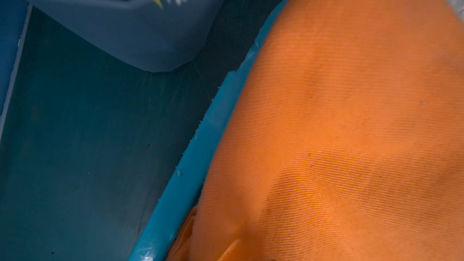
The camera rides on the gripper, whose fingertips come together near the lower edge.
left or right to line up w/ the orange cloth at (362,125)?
Looks like right.
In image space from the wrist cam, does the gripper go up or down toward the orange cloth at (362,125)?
Go up to aim at the orange cloth at (362,125).
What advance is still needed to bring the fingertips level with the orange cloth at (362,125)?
That'd be 27 mm.
